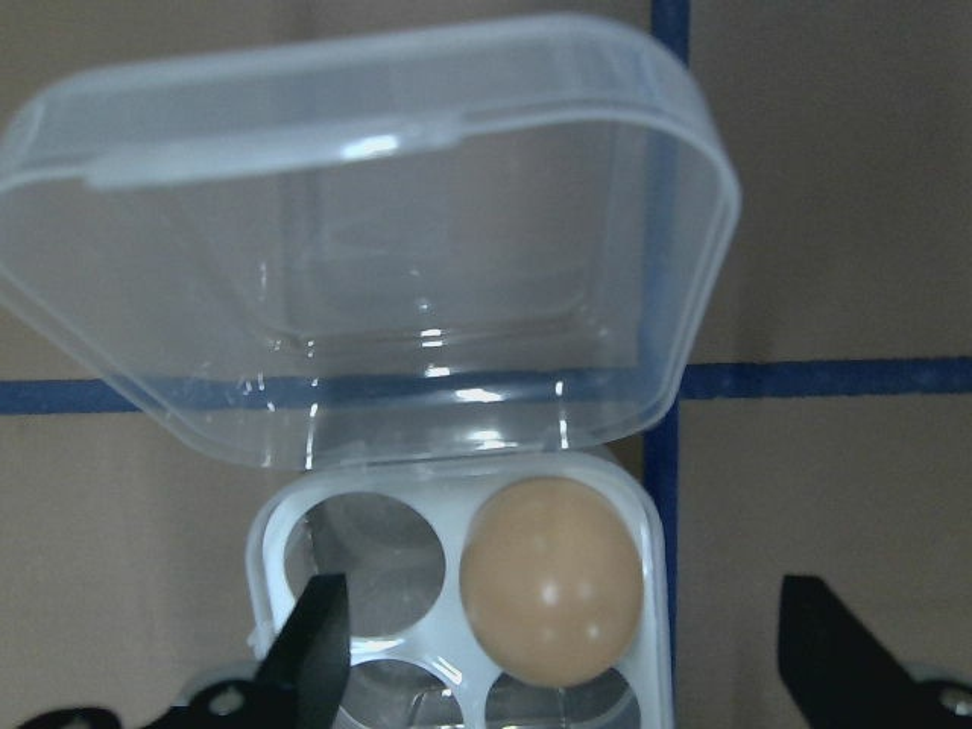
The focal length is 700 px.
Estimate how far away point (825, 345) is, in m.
0.194
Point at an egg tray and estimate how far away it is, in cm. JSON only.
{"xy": [447, 492], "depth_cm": 17.2}
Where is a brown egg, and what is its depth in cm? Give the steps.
Position in the image: (552, 588)
Edge pixels: (552, 477), (552, 685)
Span in pixels = 685 − 477 = 208 px
True span ≈ 4.5 cm
Distance = focal length × true span / span in pixels = 700 × 4.5 / 208 = 15.1 cm
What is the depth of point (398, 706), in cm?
20.9
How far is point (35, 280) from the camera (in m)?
0.195
